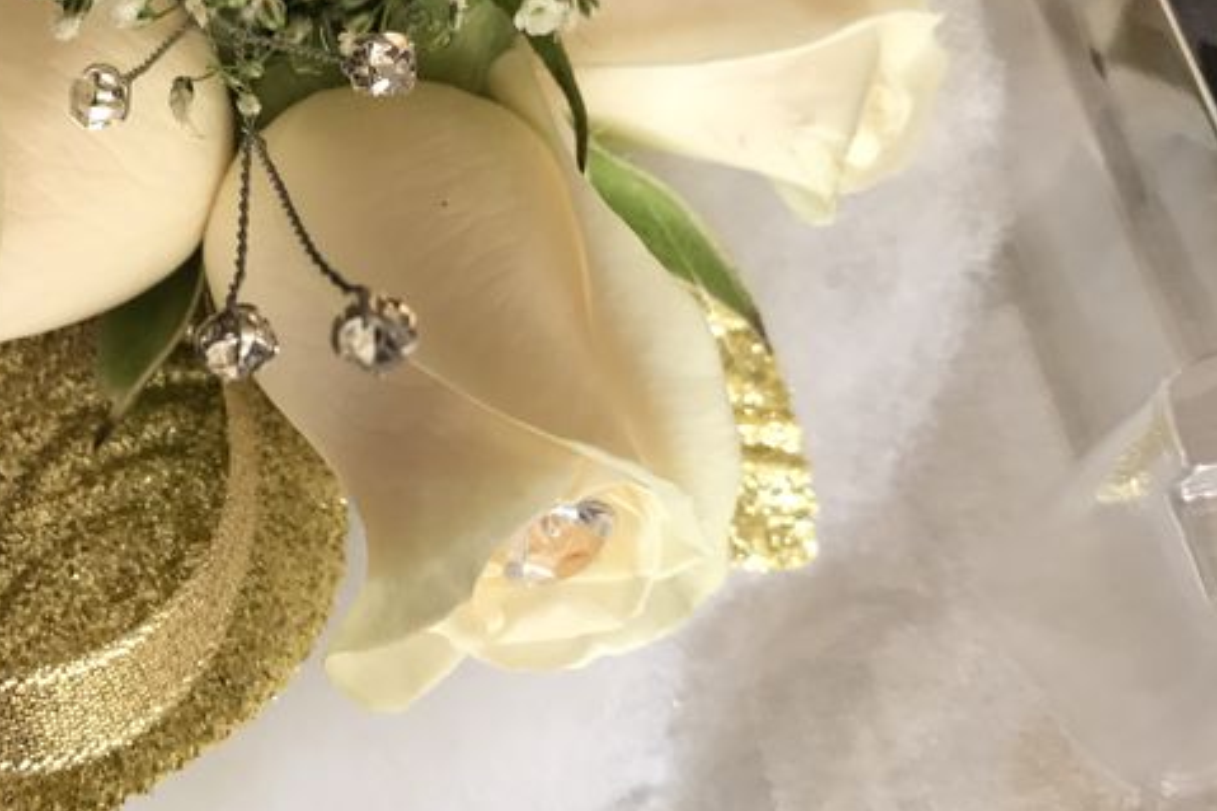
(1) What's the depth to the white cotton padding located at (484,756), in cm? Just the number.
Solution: 26.8
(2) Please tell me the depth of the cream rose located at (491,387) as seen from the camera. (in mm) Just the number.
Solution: 221
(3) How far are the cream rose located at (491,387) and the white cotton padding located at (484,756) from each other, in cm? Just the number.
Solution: 5.9
